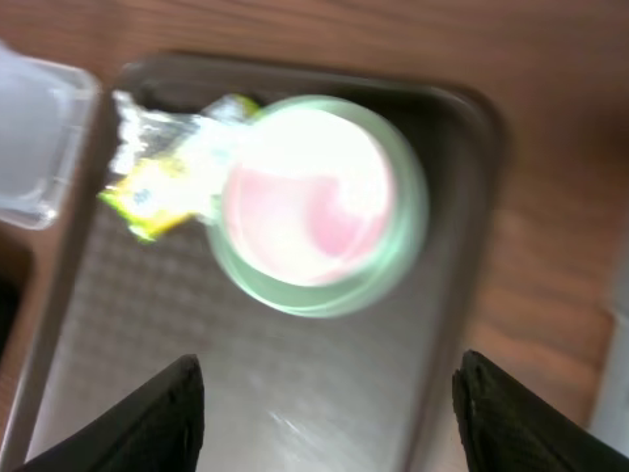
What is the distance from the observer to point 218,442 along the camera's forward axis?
0.285 m

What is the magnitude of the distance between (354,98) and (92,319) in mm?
258

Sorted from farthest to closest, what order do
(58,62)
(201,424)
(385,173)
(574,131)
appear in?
(58,62) > (574,131) > (385,173) > (201,424)

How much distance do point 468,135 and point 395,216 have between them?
8.8 centimetres

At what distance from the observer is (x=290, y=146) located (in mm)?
197

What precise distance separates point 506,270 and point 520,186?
0.162 feet

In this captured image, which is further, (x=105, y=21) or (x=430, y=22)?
(x=105, y=21)

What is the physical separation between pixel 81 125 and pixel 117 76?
5.0 cm

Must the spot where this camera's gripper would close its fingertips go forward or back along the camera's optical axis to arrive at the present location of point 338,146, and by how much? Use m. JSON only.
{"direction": "forward", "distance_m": 0.095}

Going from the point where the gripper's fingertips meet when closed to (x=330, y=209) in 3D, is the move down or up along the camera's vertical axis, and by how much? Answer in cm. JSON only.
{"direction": "up", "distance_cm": 4.6}

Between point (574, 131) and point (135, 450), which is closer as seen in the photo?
point (135, 450)

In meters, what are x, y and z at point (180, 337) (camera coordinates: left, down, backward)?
(0.095, 0.072, -0.304)

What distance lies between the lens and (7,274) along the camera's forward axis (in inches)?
14.57

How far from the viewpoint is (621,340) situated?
0.216 metres

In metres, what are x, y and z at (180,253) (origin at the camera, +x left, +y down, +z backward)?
(0.098, 0.013, -0.313)

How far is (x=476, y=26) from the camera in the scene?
0.263m

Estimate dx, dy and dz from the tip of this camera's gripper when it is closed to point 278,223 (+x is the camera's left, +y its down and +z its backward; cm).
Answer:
(1.8, -4.0, -10.3)

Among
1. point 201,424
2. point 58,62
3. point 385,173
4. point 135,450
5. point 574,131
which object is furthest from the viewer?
point 58,62

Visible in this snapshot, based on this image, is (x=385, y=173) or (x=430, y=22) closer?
(x=385, y=173)

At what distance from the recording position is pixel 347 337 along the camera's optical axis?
0.866 ft

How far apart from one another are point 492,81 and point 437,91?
1.29 inches

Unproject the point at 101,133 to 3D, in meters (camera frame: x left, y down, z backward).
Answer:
(0.173, -0.084, -0.347)

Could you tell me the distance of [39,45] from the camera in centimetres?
39.5

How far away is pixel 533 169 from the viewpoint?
24.2 cm

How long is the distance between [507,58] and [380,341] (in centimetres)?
18.8

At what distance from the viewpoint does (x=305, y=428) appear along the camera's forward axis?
0.872ft

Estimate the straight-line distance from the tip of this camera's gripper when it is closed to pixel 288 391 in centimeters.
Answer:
19.0
